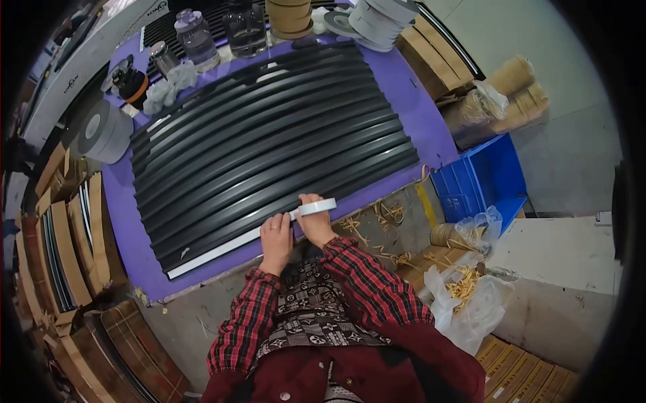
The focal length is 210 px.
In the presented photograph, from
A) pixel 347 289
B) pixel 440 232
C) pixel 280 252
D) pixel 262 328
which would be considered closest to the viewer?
pixel 262 328

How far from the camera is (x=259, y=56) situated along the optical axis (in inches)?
19.87

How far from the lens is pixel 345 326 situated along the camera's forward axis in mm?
270

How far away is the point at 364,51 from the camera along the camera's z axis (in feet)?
1.752

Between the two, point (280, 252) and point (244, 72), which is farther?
point (244, 72)

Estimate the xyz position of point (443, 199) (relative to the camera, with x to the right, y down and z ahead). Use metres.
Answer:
(0.984, -0.097, 1.335)

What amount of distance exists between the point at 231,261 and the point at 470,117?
1576mm

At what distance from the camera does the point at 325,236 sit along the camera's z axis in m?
0.434

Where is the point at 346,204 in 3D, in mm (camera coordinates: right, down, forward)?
(88, -22, 524)

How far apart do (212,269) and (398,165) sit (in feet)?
1.906

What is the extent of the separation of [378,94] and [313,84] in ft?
0.649

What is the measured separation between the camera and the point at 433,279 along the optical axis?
79.4 cm

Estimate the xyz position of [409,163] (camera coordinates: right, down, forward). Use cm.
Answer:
(28.6, -14.6, 55.0)

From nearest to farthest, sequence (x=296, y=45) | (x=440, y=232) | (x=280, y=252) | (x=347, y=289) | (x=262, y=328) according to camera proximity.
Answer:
1. (x=262, y=328)
2. (x=347, y=289)
3. (x=280, y=252)
4. (x=296, y=45)
5. (x=440, y=232)

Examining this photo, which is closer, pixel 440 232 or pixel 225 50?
pixel 225 50

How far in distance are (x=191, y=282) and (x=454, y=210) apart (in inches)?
62.80

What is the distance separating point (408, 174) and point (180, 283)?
0.725 meters

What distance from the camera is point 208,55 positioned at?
43.1 cm

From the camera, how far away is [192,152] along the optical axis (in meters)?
0.466

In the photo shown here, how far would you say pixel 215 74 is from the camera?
0.490 meters

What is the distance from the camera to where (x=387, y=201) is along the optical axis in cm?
129.2

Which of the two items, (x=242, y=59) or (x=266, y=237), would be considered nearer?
(x=266, y=237)

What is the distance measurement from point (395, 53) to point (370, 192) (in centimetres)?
56.3
